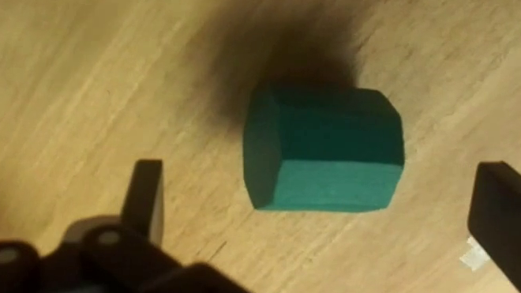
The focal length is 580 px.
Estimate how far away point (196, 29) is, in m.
0.17
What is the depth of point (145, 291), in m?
0.09
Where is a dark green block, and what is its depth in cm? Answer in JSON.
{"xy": [332, 174], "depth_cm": 16.3}
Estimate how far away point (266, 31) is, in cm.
17.8
